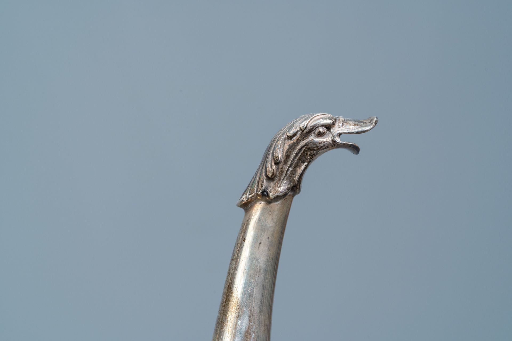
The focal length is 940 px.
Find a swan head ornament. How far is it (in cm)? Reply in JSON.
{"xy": [300, 153], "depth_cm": 22.7}
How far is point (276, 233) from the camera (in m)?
0.228
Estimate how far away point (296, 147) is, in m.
0.226
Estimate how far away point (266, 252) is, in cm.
22.8
